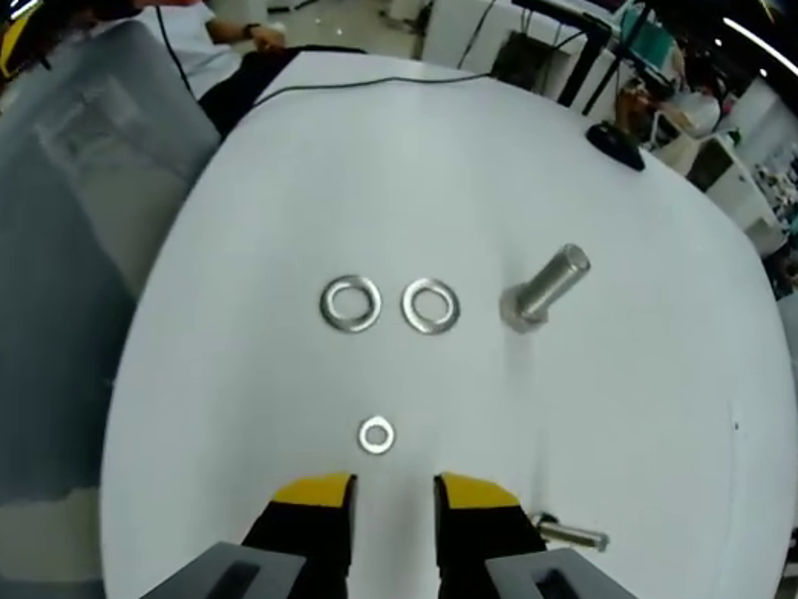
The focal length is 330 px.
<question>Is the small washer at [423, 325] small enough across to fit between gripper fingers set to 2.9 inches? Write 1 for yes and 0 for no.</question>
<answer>1</answer>
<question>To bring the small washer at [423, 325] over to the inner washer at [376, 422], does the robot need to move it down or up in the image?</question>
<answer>Down.</answer>
